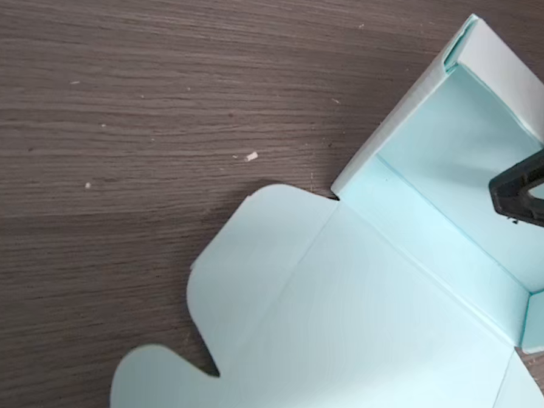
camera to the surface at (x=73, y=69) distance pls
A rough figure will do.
Approximately 23 cm.

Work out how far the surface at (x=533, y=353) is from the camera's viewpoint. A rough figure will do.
21 cm, roughly.

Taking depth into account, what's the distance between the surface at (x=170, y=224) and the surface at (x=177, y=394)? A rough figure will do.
roughly 7 cm

